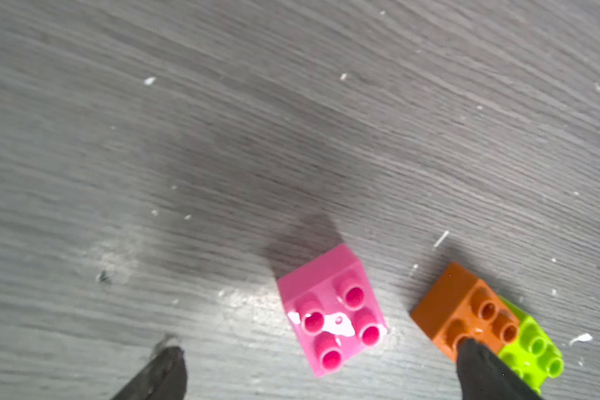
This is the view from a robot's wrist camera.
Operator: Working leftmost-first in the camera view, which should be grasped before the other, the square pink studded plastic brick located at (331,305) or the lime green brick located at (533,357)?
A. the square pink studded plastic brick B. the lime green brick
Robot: A.
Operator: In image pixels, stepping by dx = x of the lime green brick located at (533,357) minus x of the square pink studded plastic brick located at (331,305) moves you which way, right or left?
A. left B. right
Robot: B.
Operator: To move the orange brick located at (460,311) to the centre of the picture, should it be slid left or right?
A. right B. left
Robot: B.
